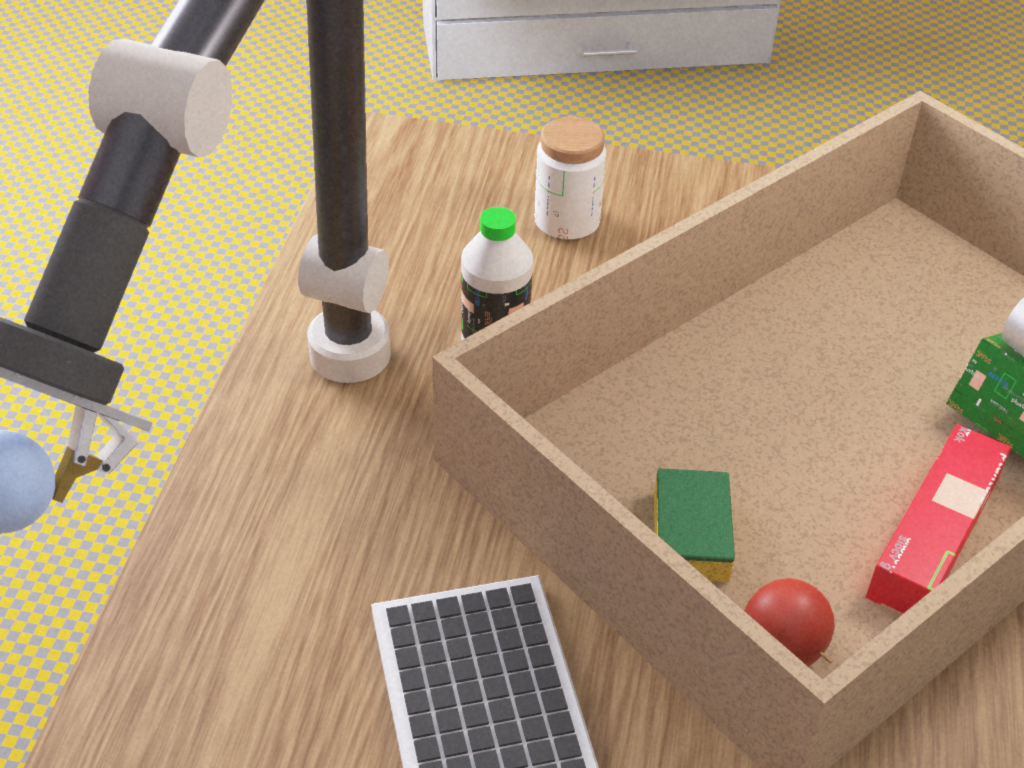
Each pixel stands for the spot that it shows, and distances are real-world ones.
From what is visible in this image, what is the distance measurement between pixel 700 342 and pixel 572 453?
0.184 metres

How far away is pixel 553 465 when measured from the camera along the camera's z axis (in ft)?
3.346

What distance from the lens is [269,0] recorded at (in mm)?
2960

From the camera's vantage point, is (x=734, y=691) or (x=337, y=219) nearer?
(x=734, y=691)

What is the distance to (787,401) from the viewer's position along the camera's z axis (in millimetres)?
1234

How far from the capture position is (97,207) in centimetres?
76.5

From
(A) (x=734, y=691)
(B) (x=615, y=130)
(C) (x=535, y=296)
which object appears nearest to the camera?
(A) (x=734, y=691)

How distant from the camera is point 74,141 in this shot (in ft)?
8.496

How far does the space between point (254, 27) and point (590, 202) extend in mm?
1731

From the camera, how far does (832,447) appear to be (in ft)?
3.926

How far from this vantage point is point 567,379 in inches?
48.13

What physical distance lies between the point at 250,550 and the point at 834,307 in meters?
0.587

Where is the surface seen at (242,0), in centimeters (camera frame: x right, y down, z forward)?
(-15.8, -22.5, 82.8)

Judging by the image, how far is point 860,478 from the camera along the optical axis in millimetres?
1173

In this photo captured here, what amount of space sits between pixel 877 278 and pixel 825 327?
0.308ft

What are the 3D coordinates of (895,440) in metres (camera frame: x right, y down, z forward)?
(0.327, 0.048, 1.204)

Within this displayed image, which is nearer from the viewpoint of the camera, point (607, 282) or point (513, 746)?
point (513, 746)
